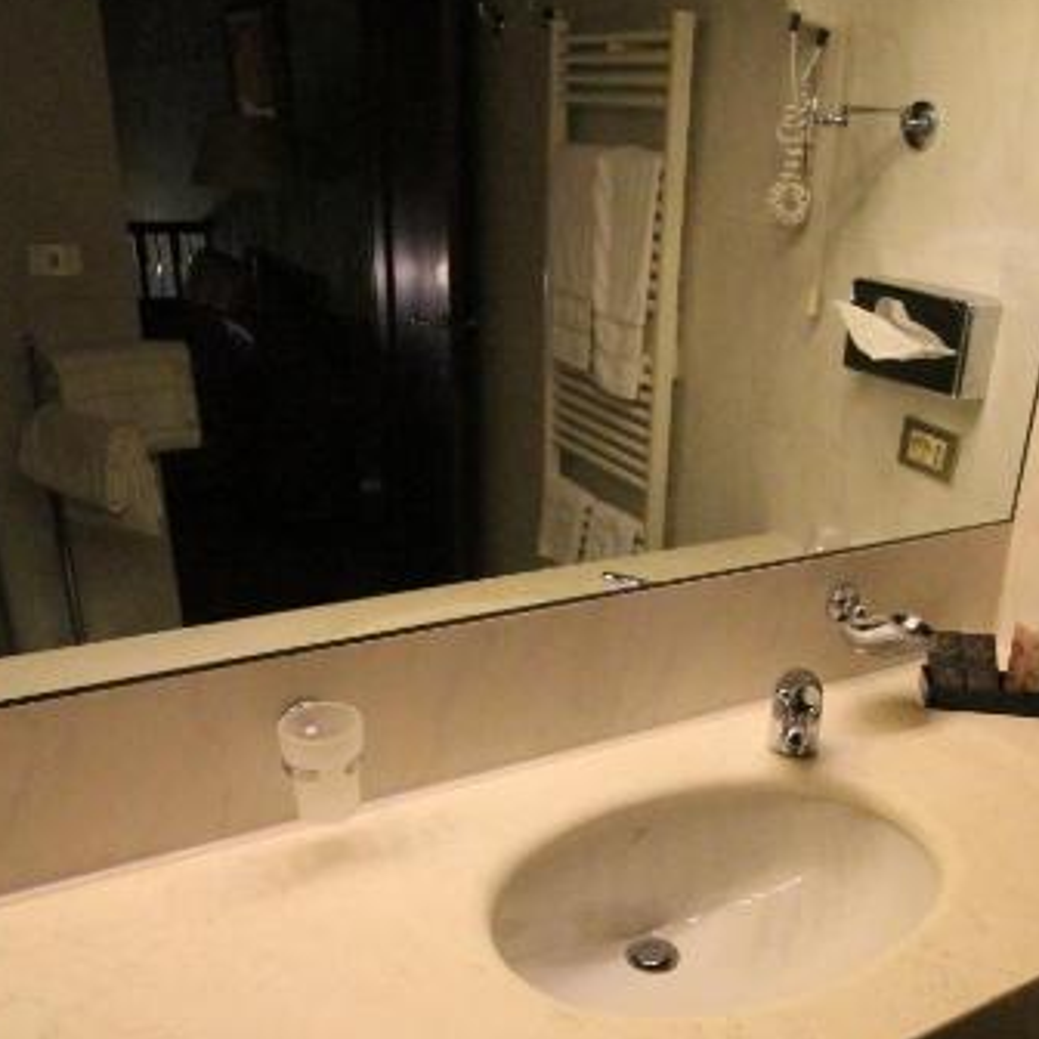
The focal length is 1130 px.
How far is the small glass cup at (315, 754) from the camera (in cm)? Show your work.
Edges: (316, 700), (316, 823)
Actual span ≈ 12.0 cm
Span in pixels = 823 - 700 = 123 px
Depth = focal length × actual span / span in pixels = 1130 × 12.0 / 123 = 110.2 cm
